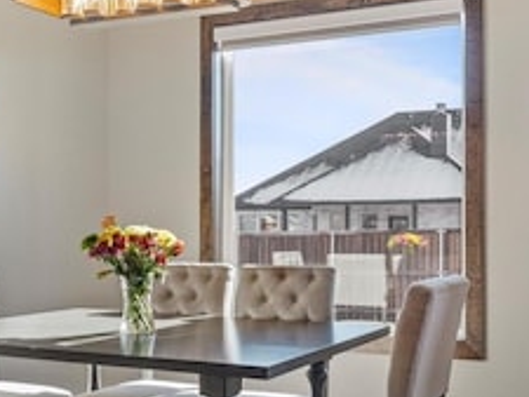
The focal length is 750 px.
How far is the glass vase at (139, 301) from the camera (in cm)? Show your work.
Edge pixels: (136, 276), (138, 334)
Actual size ≈ 21.6 cm
Size in pixels = sqrt((138 - 136)^2 + (334 - 276)^2) = 58 px
Depth = focal length * actual size / size in pixels = 750 * 21.6 / 58 = 279.3 cm
